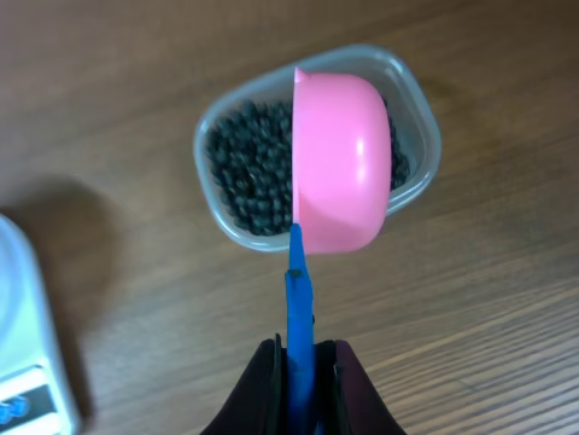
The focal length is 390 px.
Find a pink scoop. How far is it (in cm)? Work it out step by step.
Pixel: (341, 143)
Edge pixels: (341, 74), (341, 251)
Size in pixels = 251 - 74 = 177 px
True size ≈ 6.7 cm
Depth = focal length · true size / size in pixels = 390 · 6.7 / 177 = 14.8 cm
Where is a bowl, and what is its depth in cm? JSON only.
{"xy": [368, 62], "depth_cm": 27.4}
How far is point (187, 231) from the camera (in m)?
0.334
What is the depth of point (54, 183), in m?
0.353
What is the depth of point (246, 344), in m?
0.313
